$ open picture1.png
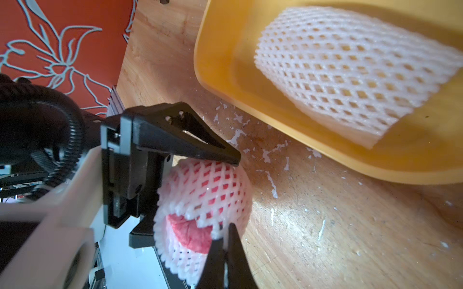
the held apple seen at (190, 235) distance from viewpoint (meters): 0.11
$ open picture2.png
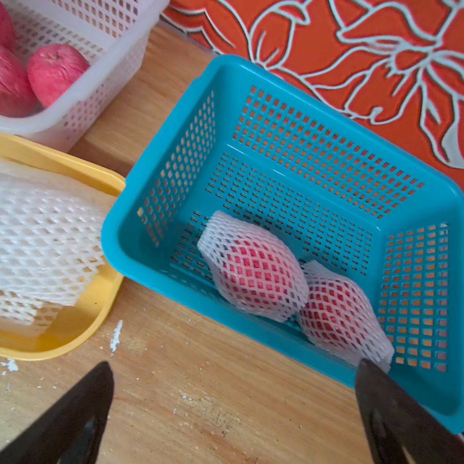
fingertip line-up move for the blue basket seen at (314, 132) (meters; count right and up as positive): +0.10, +0.04
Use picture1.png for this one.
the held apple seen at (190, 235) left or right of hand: left
